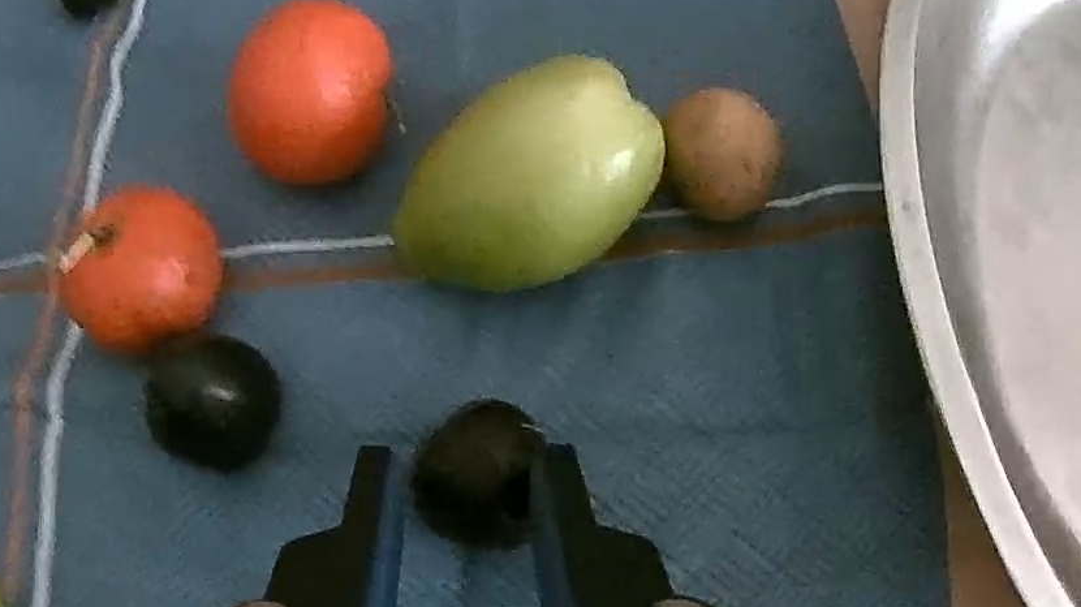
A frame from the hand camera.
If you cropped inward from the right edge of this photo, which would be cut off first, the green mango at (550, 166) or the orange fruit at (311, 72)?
The green mango.
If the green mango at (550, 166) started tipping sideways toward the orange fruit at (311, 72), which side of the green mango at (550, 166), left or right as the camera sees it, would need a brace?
Left.
